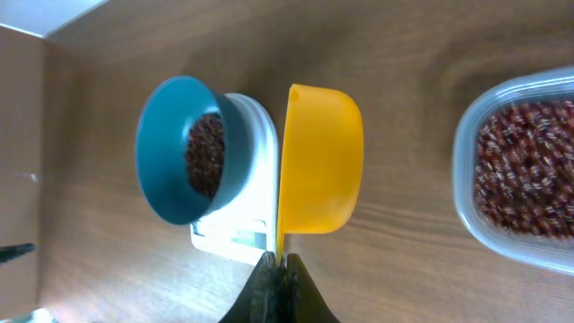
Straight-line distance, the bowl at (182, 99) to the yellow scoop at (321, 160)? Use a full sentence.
The actual distance between the bowl at (182, 99) and the yellow scoop at (321, 160) is close to 31.3 cm.

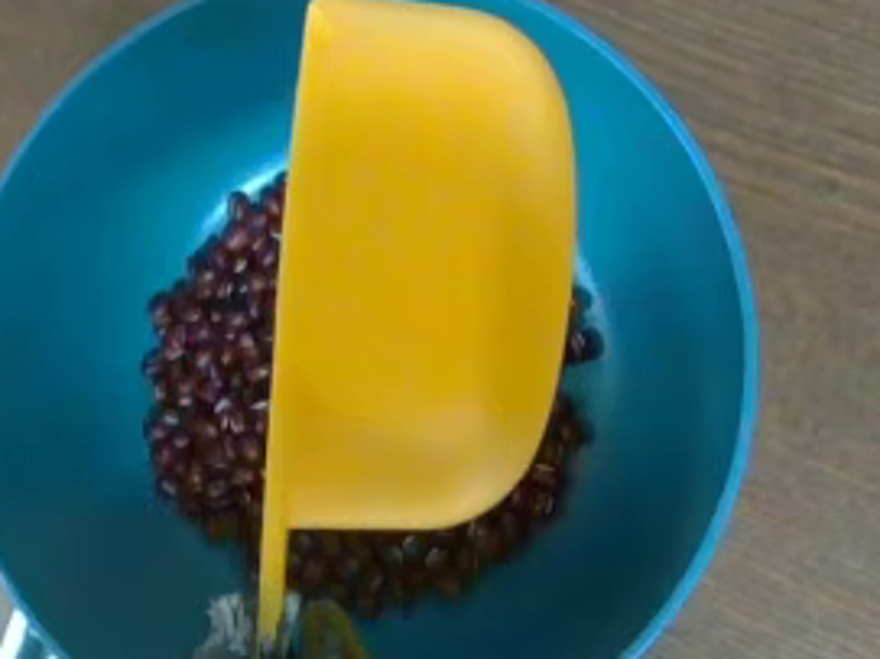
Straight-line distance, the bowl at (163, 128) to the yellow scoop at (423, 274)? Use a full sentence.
The actual distance between the bowl at (163, 128) and the yellow scoop at (423, 274) is close to 17.5 cm.

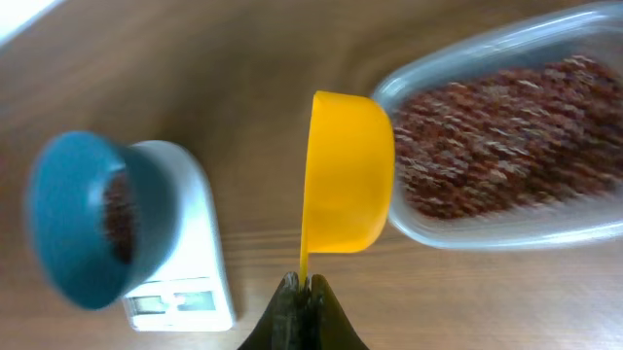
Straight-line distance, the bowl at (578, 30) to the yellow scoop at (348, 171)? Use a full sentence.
The actual distance between the bowl at (578, 30) and the yellow scoop at (348, 171) is close to 16.4 cm.

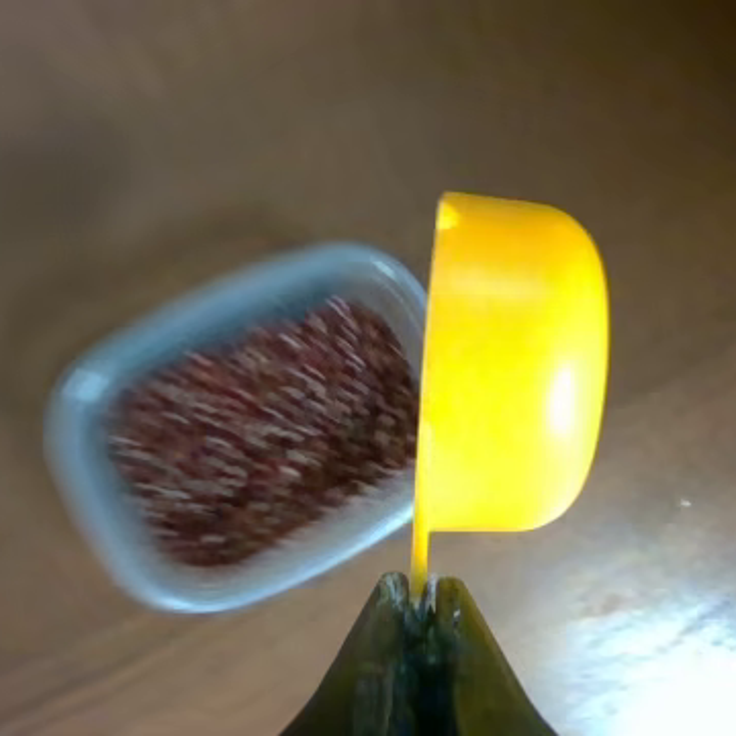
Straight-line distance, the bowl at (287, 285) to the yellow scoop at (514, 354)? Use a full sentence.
The actual distance between the bowl at (287, 285) and the yellow scoop at (514, 354) is close to 20.4 cm.

